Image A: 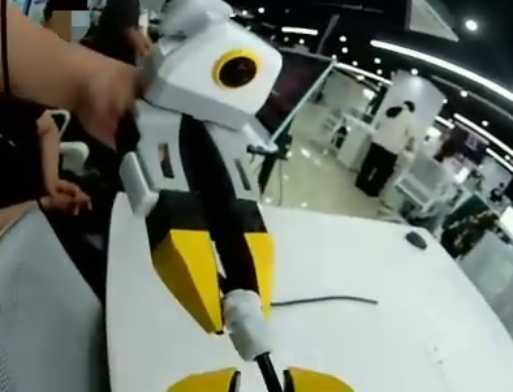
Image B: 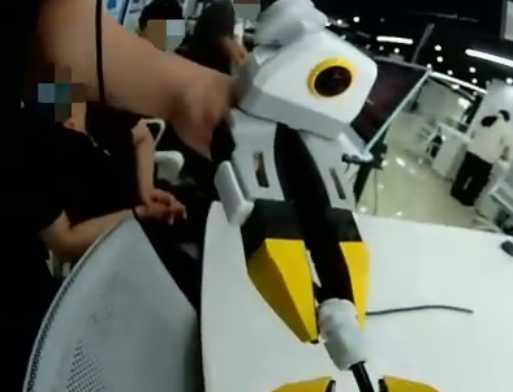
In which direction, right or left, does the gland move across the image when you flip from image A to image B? Right
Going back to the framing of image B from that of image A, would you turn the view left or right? Left
